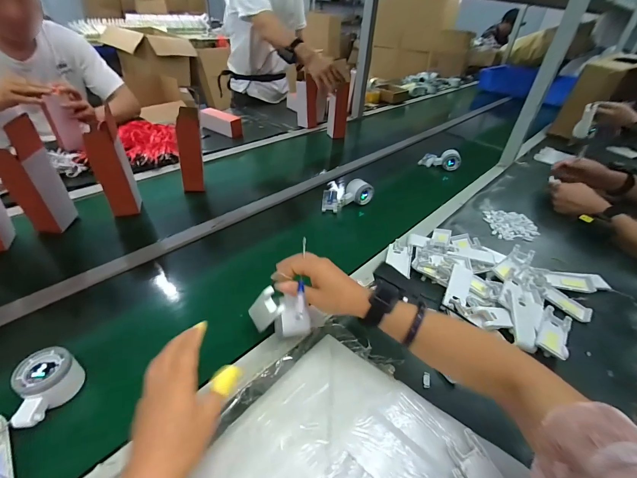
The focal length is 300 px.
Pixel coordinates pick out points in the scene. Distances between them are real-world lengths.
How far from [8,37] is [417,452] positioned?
1.53m

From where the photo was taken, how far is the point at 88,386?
62.5 centimetres

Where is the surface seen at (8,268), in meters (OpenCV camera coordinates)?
(-0.646, 0.061, 0.629)

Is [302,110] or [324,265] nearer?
[324,265]

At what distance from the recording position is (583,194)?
827 millimetres

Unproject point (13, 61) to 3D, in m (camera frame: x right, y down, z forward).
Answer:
(-1.016, -0.592, 1.003)

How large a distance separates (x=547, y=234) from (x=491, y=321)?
59.4cm

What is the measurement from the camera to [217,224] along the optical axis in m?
0.72

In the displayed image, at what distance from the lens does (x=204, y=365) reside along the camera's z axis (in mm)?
754

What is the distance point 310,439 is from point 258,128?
3.922 ft

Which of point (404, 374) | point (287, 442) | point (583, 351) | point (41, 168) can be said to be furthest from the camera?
point (41, 168)

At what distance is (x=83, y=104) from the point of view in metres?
0.92

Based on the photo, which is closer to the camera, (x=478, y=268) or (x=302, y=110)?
(x=478, y=268)

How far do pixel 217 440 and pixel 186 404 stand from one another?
10.4 centimetres

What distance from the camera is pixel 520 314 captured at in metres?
0.51

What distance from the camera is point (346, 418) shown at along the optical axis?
38.7 centimetres

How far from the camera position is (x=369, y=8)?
1186 mm

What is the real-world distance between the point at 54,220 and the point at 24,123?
197mm

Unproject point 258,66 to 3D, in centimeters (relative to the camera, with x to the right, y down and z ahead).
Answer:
(-26.6, -76.4, 133.2)

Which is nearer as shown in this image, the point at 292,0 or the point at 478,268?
the point at 478,268

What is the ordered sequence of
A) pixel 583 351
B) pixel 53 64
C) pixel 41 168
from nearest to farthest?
pixel 583 351 → pixel 41 168 → pixel 53 64

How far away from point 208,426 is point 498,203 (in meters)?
1.10

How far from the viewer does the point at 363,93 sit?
1.36 m
